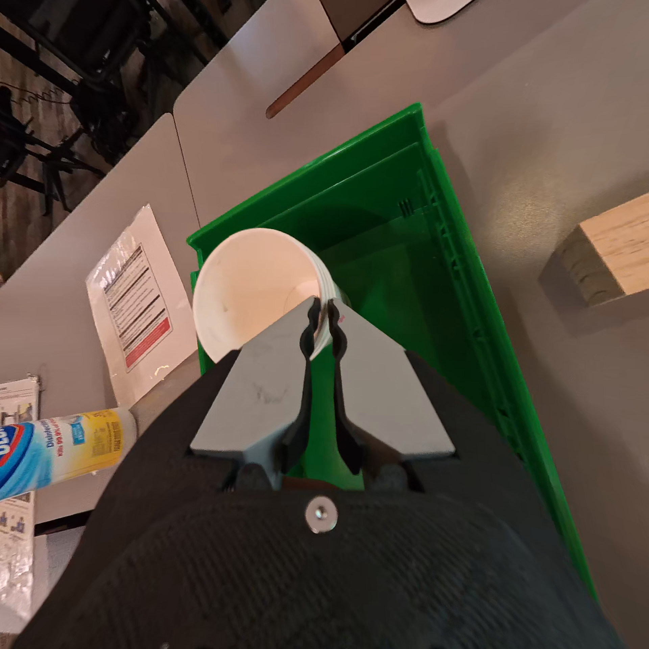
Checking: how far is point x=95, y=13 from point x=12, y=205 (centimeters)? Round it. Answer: approx 274 centimetres
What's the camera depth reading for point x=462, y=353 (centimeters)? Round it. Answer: 23 centimetres, roughly.
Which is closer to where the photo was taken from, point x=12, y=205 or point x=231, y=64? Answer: Point x=231, y=64.
